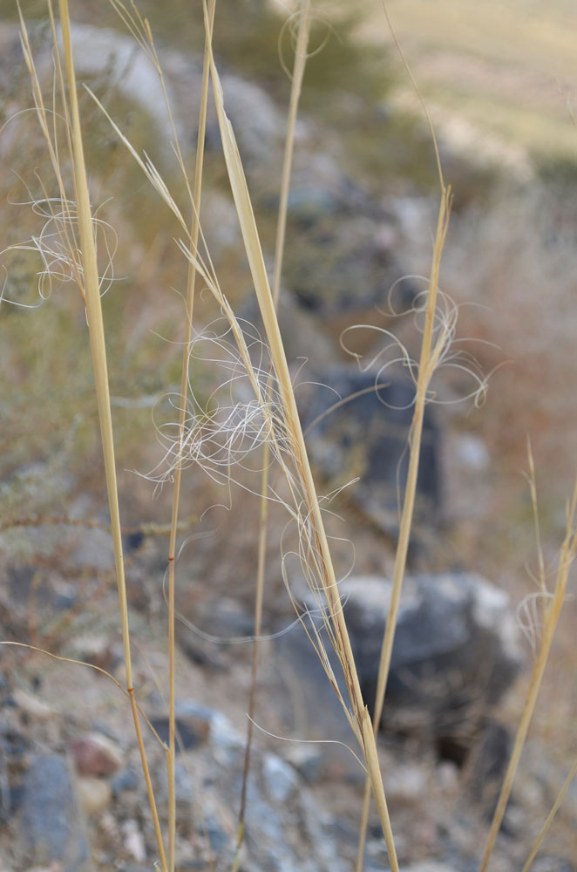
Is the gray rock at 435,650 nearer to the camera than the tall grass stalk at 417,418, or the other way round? the tall grass stalk
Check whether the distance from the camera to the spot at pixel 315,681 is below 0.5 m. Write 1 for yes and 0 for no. 0
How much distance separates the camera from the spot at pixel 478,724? roughly 1.075 m
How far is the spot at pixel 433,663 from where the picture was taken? roughly 1.041 m
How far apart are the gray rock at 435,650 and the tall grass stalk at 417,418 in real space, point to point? roughly 0.597 m
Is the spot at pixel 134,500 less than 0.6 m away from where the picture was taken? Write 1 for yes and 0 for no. 0
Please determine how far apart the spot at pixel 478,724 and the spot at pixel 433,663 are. roughly 0.091 m
